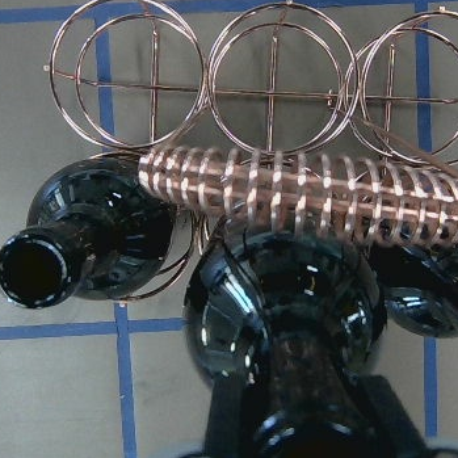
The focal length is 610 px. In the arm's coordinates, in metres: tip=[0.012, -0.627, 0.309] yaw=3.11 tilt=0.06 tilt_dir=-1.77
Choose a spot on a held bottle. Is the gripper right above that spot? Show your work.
Held bottle: pixel (286, 310)
Going straight down, the gripper lands at: (269, 252)
Error right in the picture ≈ -0.002 m
Error up in the picture ≈ 0.022 m, ignoring height (the point only appears below the landing spot because of the viewpoint)
Picture right, in the arm's axes = (cos(yaw), sin(yaw)) = (cos(3.11), sin(3.11)) = (-1.000, 0.032)
Picture up, in the arm's axes = (-sin(yaw), cos(yaw)) = (-0.032, -1.000)
Move = error right · picture right + error up · picture up = -0.002 · (-1.000, 0.032) + 0.022 · (-0.032, -1.000) = (0.001, -0.022) m
Goal = tip + move = (0.012, -0.627) + (0.001, -0.022) = (0.013, -0.649) m
Distance to move = √(0.001² + (-0.022)²) = 0.022 m
Lined up (within 0.02 m)? 0.022 ≥ 0.02, so no
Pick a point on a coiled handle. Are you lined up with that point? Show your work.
Coiled handle: pixel (360, 197)
Going straight down, the gripper lands at: (269, 252)
Error right in the picture ≈ 0.012 m
Error up in the picture ≈ 0.058 m
Picture right, in the arm's axes = (cos(yaw), sin(yaw)) = (cos(3.11), sin(3.11)) = (-1.000, 0.032)
Picture up, in the arm's axes = (-sin(yaw), cos(yaw)) = (-0.032, -1.000)
Move = error right · picture right + error up · picture up = 0.012 · (-1.000, 0.032) + 0.058 · (-0.032, -1.000) = (-0.014, -0.058) m
Goal = tip + move = (0.012, -0.627) + (-0.014, -0.058) = (-0.002, -0.685) m
Distance to move = √((-0.014)² + (-0.058)²) = 0.060 m
Lined up (within 0.02 m)? 0.060 ≥ 0.02, so no
